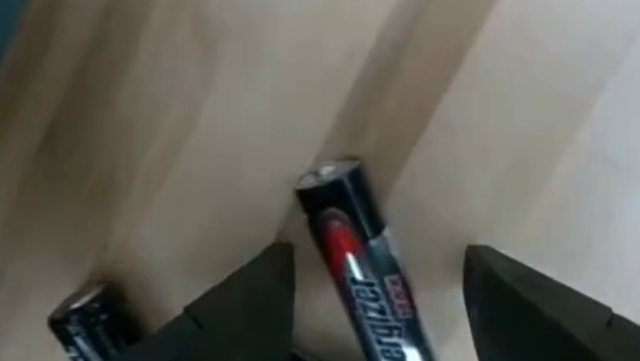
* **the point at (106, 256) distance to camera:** 11.1cm
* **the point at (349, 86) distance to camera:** 10.4cm
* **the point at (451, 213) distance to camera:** 11.2cm
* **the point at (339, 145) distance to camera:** 10.7cm
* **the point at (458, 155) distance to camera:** 10.8cm
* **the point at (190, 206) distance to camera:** 10.9cm
